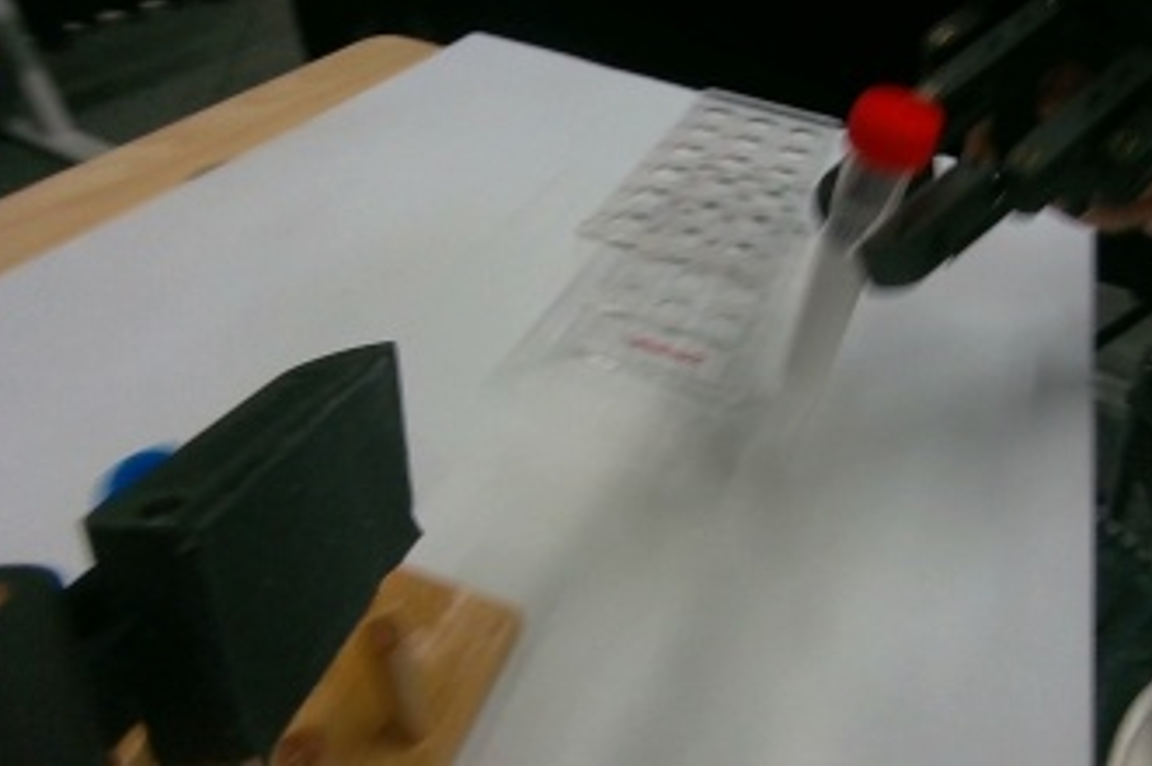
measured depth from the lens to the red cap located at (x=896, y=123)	0.177m
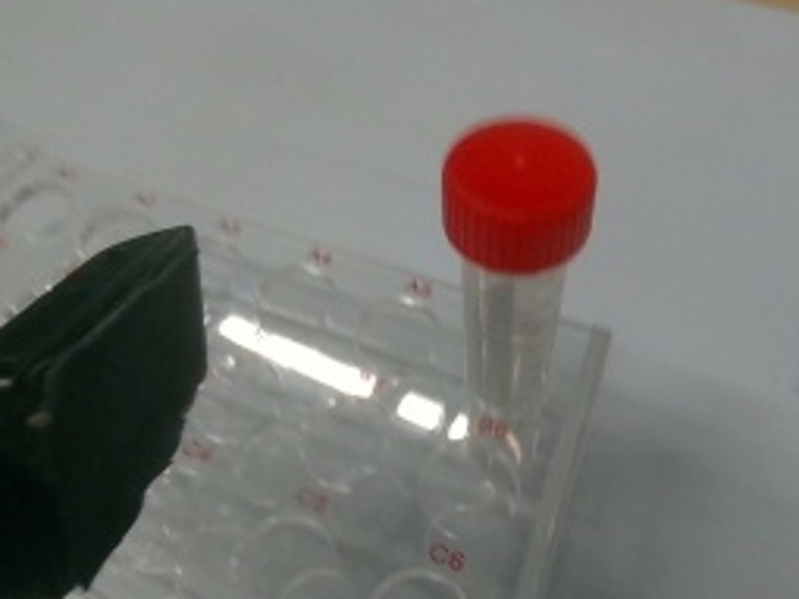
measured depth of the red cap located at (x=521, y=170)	0.089m
